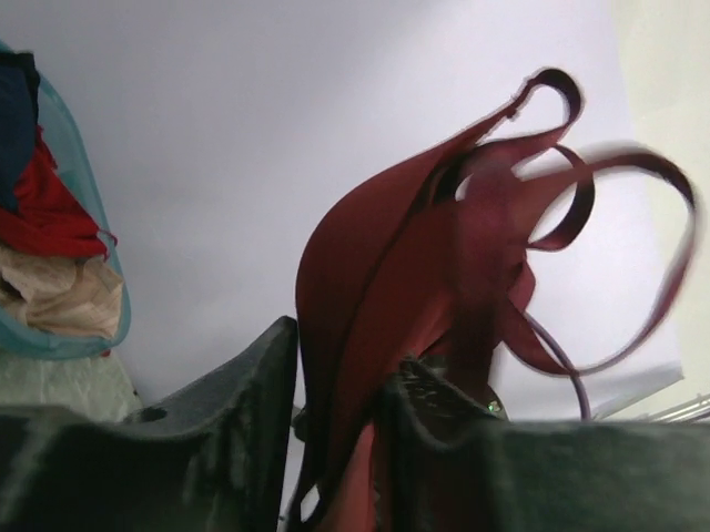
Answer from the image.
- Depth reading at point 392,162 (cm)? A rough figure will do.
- approx. 69 centimeters
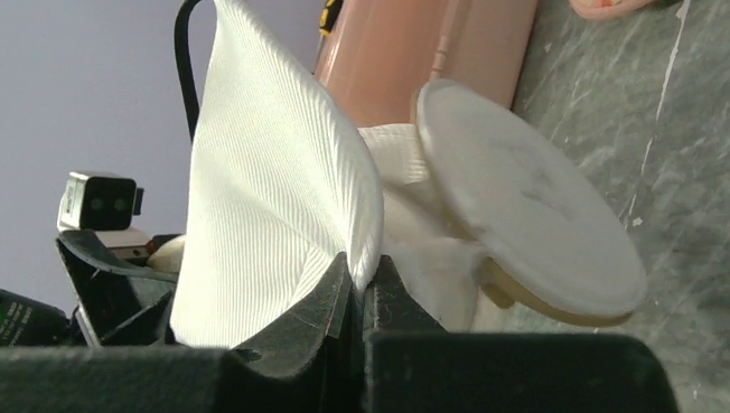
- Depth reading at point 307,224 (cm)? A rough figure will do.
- approx. 15 centimeters
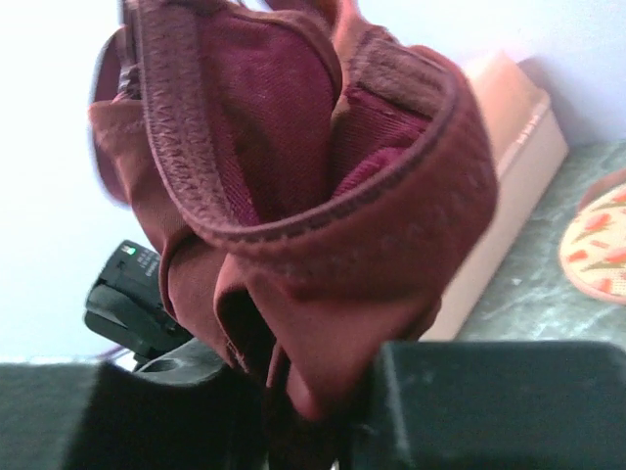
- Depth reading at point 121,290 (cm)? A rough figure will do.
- approx. 28 centimeters
